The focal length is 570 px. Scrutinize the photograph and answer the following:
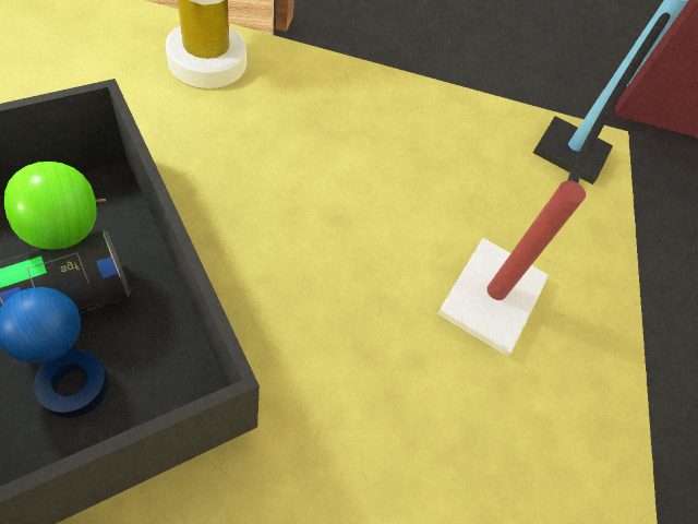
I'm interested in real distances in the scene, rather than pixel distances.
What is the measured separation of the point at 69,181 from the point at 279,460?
32.3cm

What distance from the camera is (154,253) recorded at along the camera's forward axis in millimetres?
643

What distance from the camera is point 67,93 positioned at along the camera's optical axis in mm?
594

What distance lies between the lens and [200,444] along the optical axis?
51.5 cm

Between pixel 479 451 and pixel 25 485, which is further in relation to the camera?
pixel 479 451

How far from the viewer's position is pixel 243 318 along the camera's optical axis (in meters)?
0.621

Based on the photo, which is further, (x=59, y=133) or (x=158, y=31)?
(x=158, y=31)

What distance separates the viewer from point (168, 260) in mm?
641

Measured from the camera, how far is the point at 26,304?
1.572 feet

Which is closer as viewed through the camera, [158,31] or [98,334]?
[98,334]

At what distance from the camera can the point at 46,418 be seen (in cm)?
53.5

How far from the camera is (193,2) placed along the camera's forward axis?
2.313 feet

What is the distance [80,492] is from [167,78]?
555mm

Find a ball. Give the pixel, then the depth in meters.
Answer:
(38,324), 0.476 meters

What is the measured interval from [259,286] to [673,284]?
1.732 meters

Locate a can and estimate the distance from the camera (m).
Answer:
(70, 273), 0.539 m

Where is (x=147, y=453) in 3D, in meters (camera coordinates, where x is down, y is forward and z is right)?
(0.155, 0.462, -0.163)

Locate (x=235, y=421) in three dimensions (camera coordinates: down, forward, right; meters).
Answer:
(0.143, 0.510, -0.102)

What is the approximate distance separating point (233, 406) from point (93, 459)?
0.110m
